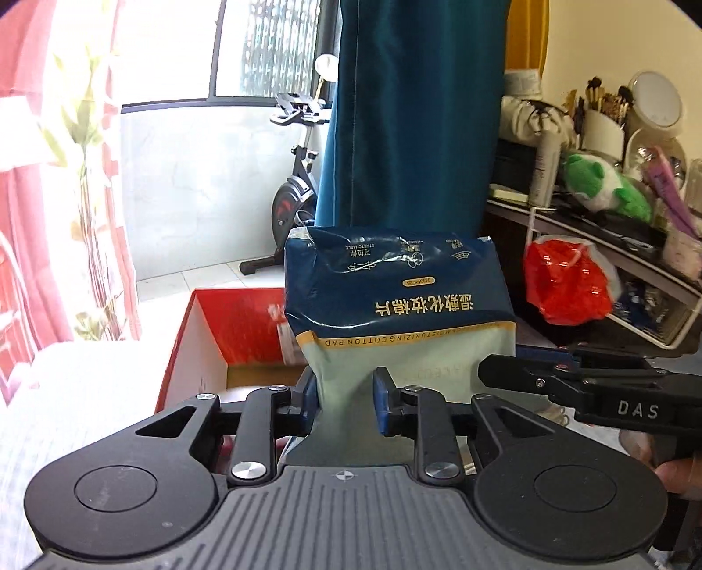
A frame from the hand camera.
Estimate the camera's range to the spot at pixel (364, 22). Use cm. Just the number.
35
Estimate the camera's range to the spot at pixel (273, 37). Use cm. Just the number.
166
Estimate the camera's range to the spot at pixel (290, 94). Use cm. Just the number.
157
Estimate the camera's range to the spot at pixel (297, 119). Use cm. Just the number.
143
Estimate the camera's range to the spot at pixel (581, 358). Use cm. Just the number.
17
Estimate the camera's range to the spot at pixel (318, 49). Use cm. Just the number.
185
